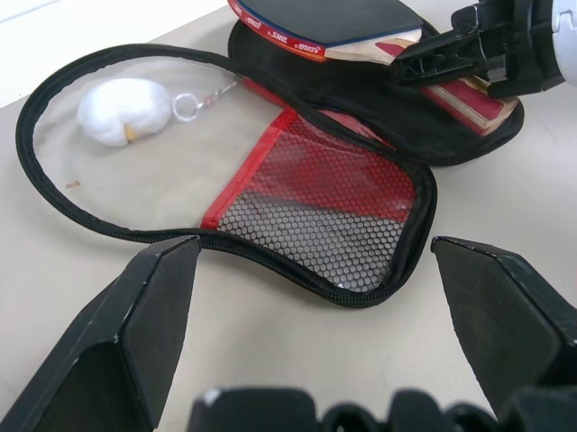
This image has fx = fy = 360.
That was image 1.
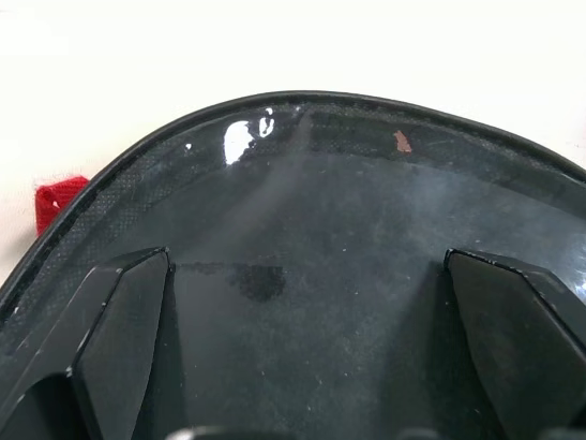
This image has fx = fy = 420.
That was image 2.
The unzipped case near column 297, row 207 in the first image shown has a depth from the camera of 217 millimetres.
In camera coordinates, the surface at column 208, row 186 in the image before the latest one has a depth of 233 millimetres.
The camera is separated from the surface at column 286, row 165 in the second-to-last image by 238 millimetres.
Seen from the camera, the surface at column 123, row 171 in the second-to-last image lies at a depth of 241 millimetres.
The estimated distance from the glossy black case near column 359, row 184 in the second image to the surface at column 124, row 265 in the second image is 68 millimetres.
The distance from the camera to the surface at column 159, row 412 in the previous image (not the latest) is 70 millimetres.
